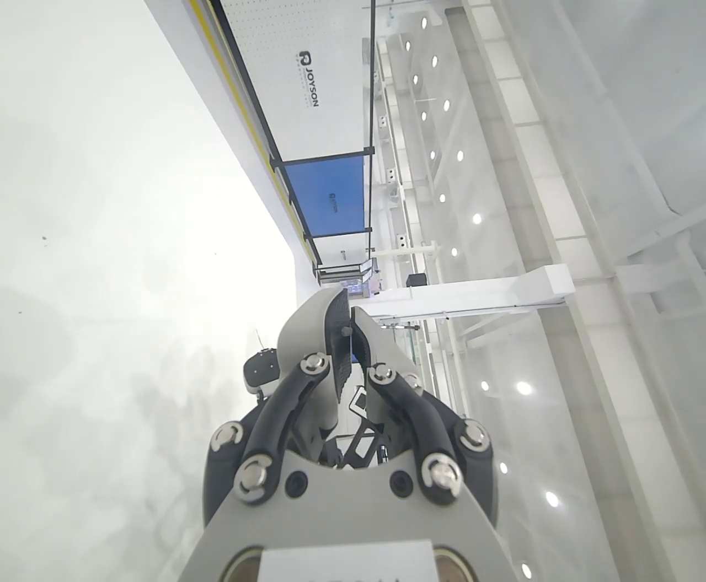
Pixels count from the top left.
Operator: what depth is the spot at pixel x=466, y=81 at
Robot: The spot at pixel x=466, y=81 sits about 157.7 inches away.
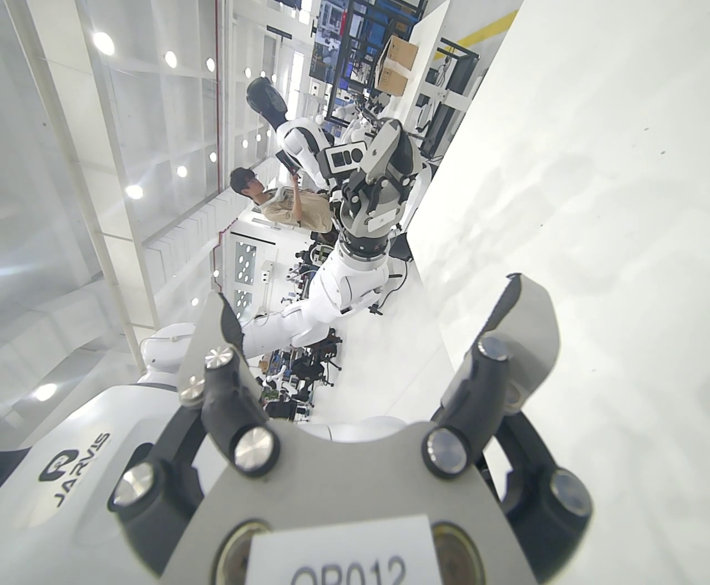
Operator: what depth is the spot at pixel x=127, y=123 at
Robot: The spot at pixel x=127, y=123 sits about 129.3 inches away.
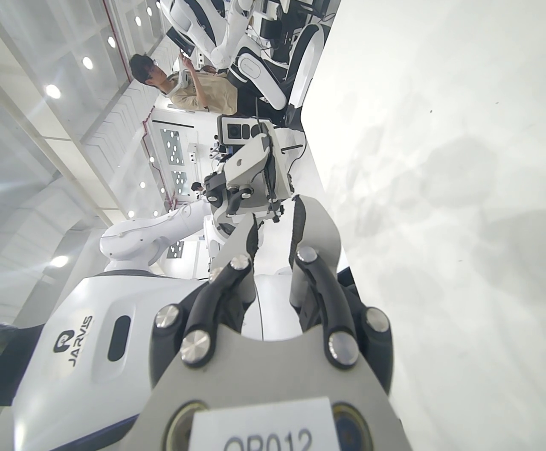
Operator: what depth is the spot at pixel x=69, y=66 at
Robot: The spot at pixel x=69, y=66 sits about 127.6 inches away.
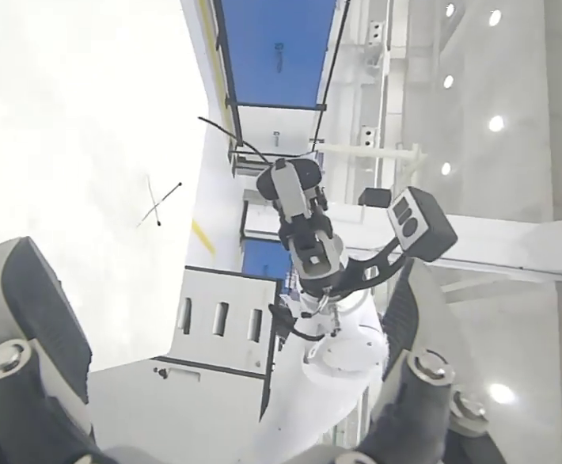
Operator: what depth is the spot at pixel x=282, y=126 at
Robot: The spot at pixel x=282, y=126 sits about 146.4 inches away.
